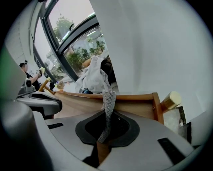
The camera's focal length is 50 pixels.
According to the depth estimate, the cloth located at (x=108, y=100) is 9 cm from the camera.
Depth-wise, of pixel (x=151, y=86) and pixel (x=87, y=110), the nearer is pixel (x=87, y=110).
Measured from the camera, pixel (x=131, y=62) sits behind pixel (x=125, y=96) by 9 cm.
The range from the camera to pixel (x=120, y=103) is 11 cm.
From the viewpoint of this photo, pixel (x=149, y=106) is 8 cm away.
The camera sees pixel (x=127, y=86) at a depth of 31 cm.
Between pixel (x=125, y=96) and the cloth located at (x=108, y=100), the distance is 4 cm.
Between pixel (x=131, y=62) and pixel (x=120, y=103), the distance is 18 cm.
